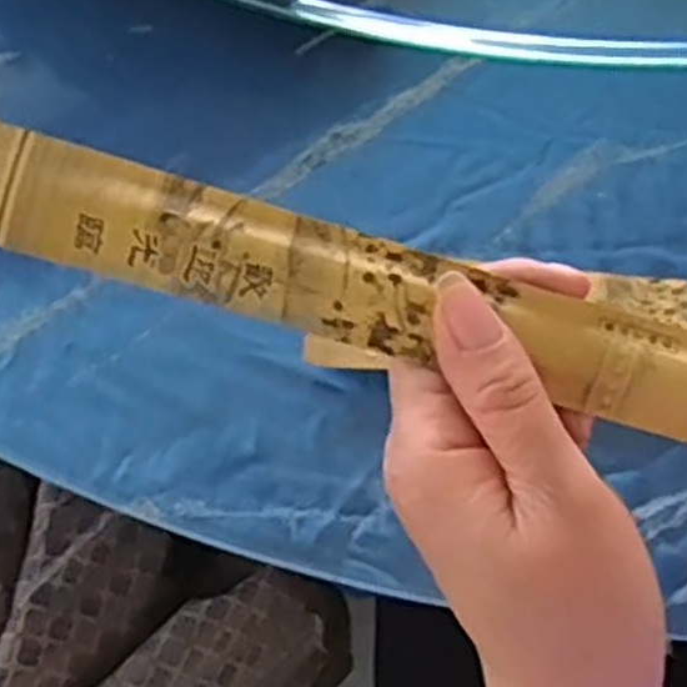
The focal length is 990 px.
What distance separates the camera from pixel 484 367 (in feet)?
0.77

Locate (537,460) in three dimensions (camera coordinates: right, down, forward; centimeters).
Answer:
(4.6, 2.7, 22.9)

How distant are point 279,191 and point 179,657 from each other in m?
0.30

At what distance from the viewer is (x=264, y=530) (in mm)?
359

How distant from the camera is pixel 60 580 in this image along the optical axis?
1.891ft

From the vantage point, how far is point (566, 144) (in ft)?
1.32

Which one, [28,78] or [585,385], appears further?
[28,78]

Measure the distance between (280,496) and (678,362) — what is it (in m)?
0.17

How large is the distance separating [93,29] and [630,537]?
342 millimetres

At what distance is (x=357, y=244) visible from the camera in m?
0.25

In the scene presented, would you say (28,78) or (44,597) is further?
(44,597)

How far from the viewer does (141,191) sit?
25.2 centimetres

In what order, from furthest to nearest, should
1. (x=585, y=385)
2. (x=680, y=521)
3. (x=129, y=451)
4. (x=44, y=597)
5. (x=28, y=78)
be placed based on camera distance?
(x=44, y=597)
(x=28, y=78)
(x=129, y=451)
(x=680, y=521)
(x=585, y=385)

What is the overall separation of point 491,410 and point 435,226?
17.5cm

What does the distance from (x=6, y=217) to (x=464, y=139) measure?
21.1cm

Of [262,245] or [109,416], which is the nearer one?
[262,245]

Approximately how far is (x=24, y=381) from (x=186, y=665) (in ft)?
0.82

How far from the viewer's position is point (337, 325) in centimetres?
25.1

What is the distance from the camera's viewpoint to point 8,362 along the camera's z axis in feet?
1.30

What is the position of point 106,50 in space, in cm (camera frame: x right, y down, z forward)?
(-10.5, -13.1, 45.3)

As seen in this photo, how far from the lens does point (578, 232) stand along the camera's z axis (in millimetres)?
387

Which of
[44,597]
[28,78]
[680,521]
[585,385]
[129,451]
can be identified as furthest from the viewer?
[44,597]

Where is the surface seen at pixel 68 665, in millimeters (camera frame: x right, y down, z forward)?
(-151, 178, 565)
